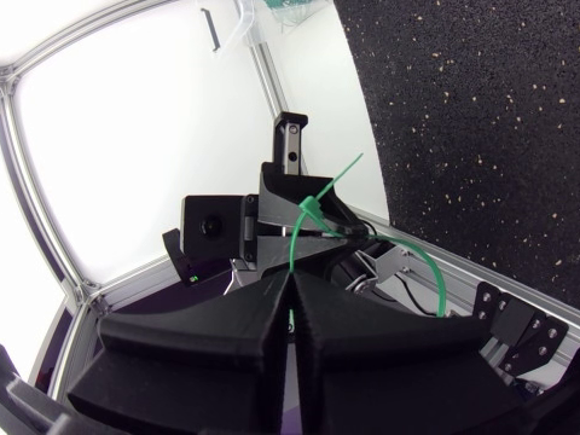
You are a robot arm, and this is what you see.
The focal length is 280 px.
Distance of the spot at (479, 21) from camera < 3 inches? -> nope
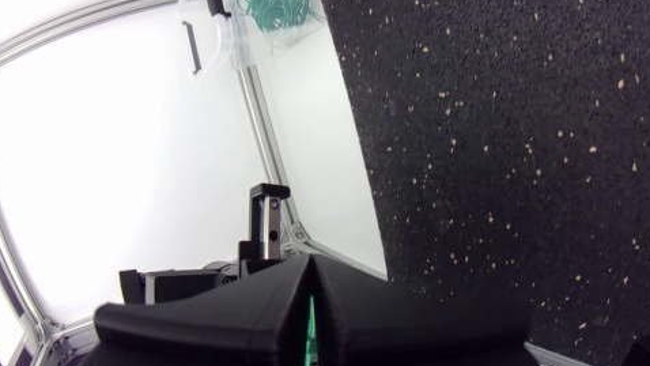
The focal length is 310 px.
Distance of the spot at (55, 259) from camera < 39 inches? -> yep
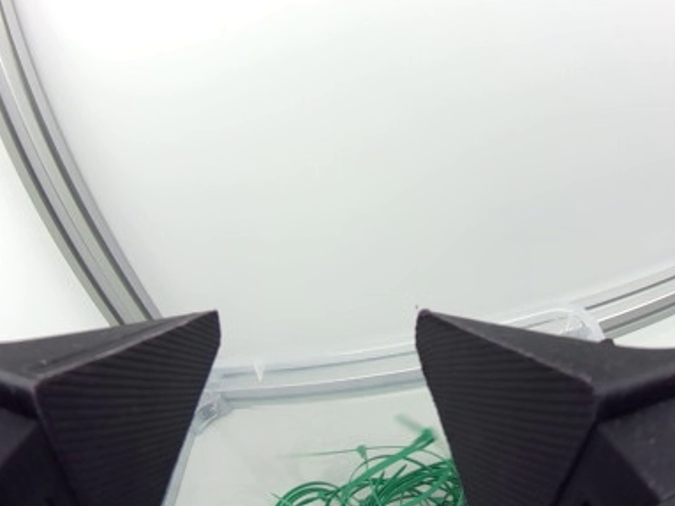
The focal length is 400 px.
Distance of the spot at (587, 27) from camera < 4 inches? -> nope
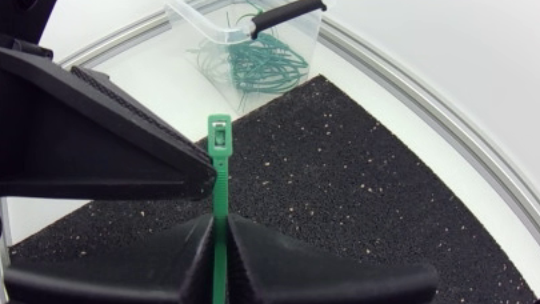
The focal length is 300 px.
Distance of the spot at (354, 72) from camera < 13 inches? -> nope
